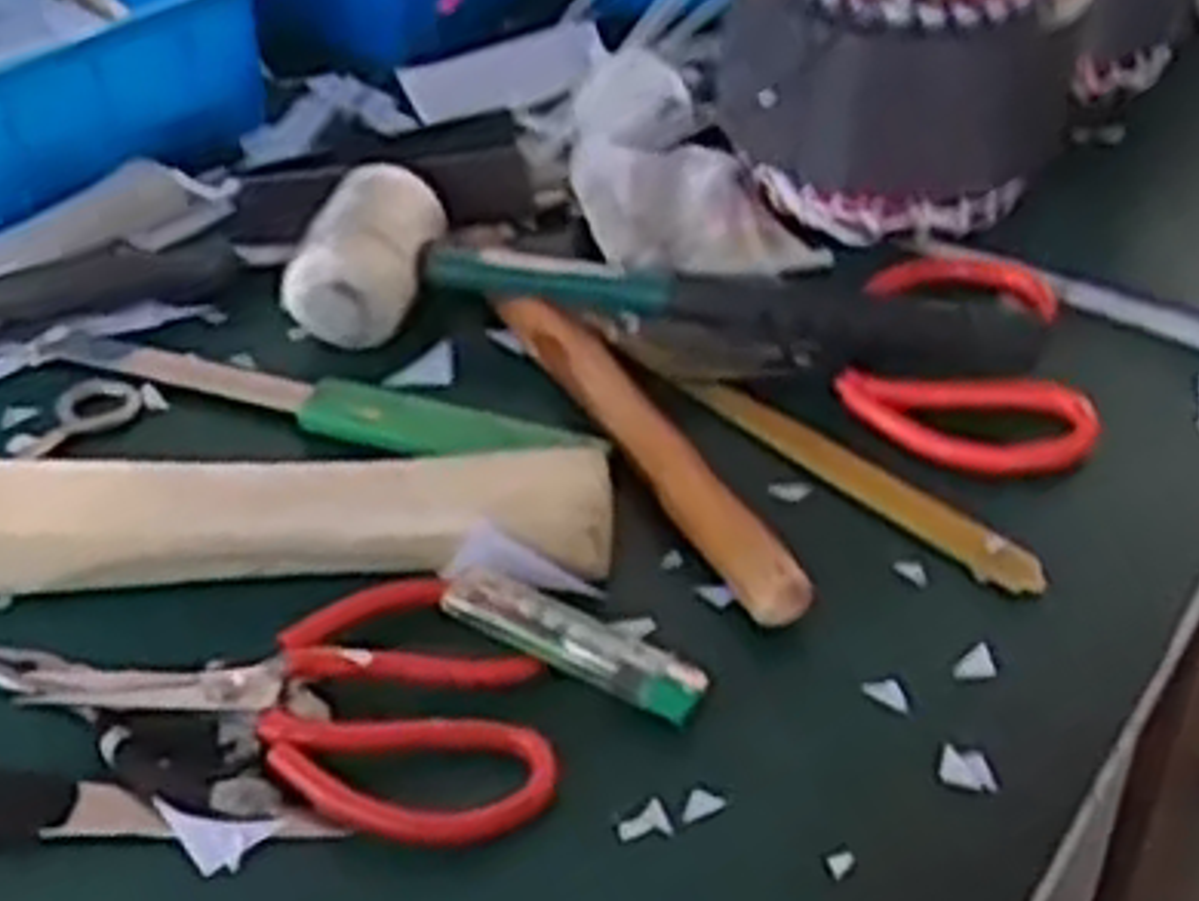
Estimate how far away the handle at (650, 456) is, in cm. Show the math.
Edges: (532, 301), (799, 620)
Real size ≈ 15.0 cm
Apparent size = √((799 − 532)² + (620 − 301)²) = 416 px
Focal length ≈ 1710 px
Distance from the camera = focal length × real size / apparent size = 1710 × 15.0 / 416 = 61.7 cm
